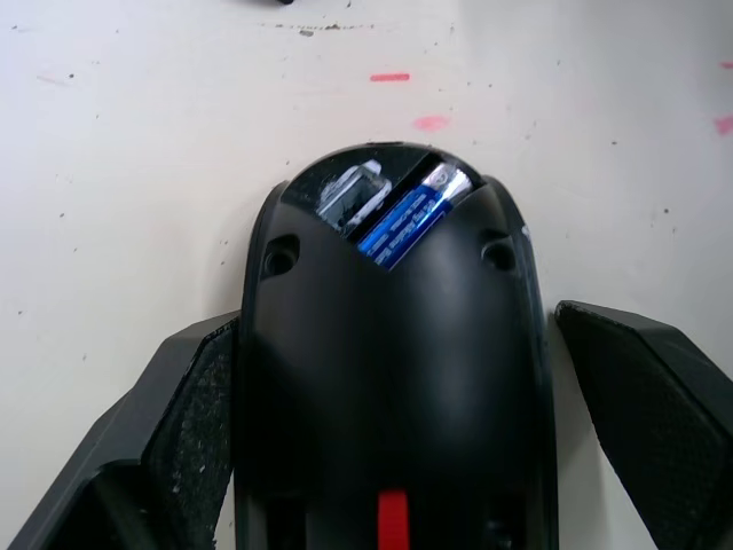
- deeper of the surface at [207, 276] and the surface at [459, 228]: the surface at [207, 276]
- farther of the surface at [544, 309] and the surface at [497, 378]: the surface at [544, 309]
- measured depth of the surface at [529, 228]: 112 mm
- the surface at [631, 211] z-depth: 111 mm
